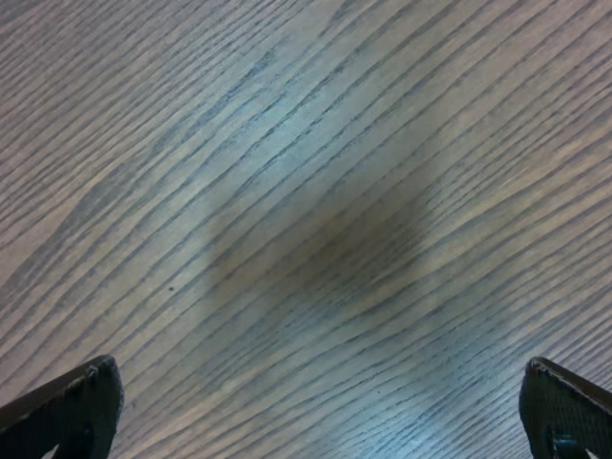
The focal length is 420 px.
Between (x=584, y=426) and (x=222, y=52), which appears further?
(x=222, y=52)

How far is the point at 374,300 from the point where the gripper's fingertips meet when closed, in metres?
0.117

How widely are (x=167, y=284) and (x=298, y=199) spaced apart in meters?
0.079

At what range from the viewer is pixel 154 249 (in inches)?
8.18

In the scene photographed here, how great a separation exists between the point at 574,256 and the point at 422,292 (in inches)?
3.07

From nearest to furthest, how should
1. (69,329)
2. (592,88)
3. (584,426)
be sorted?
1. (584,426)
2. (592,88)
3. (69,329)

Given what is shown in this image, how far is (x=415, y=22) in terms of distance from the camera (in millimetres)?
191

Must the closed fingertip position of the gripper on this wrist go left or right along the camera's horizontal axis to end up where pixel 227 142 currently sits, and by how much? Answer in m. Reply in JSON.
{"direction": "left", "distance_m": 0.040}

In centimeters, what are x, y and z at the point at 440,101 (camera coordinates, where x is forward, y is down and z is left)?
(19.5, -6.1, -6.4)

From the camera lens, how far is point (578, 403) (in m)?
0.073

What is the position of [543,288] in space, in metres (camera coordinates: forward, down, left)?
(0.204, 0.030, -0.120)

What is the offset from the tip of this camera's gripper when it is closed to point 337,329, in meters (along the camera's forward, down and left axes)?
(0.115, 0.016, -0.013)

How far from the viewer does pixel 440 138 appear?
0.197m

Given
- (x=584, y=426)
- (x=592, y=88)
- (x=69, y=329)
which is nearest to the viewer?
(x=584, y=426)

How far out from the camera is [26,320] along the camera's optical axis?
0.215 metres

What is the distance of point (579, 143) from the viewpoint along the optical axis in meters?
0.195

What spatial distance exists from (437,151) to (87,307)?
0.629 feet

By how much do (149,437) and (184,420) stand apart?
0.021 meters

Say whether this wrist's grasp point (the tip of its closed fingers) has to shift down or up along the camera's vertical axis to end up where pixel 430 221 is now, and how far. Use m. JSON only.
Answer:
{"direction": "up", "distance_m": 0.039}

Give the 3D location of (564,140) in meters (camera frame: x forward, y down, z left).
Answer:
(0.195, -0.043, -0.125)

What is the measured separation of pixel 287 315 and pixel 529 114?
15.4 centimetres

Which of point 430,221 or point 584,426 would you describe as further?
point 430,221

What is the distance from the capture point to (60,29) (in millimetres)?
197

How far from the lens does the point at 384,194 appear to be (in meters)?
0.201

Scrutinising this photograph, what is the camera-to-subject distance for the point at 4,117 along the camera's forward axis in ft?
0.665

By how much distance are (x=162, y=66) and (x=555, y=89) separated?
18.8cm
